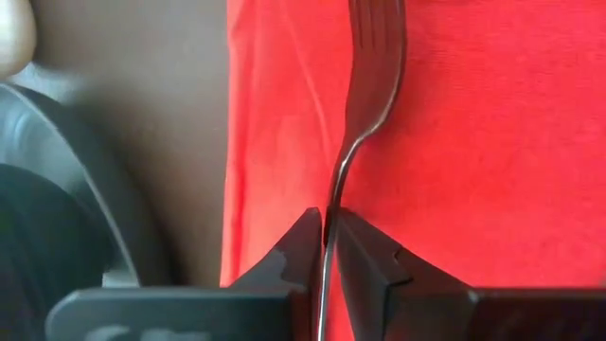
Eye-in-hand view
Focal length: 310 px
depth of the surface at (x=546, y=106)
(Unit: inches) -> 3.0 inches
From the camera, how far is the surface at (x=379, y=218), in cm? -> 10.6 centimeters
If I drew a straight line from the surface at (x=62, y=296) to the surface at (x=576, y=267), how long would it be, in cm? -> 22.3 centimeters
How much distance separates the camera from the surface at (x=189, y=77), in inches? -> 5.7 inches
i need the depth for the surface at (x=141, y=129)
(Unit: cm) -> 17.5 centimeters
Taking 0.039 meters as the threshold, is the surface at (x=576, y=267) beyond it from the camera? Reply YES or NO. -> YES
